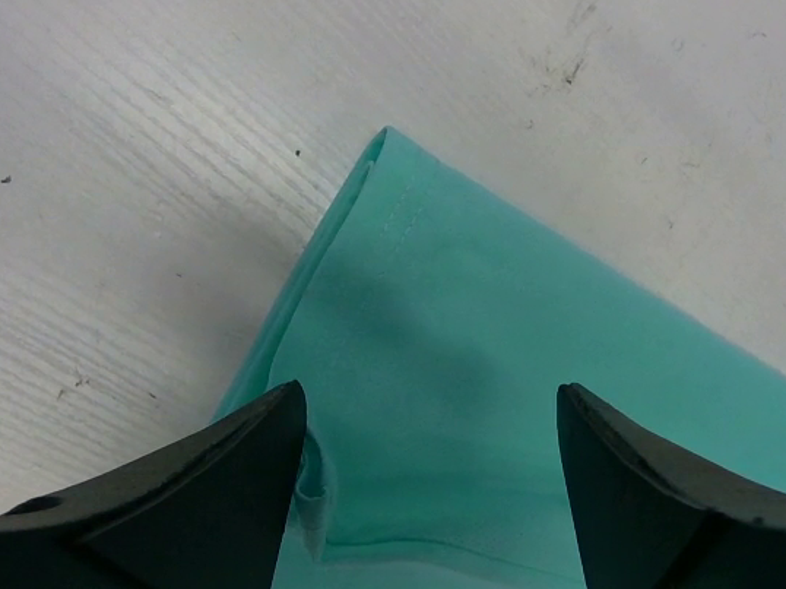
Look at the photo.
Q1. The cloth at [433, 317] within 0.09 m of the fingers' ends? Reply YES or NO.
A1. YES

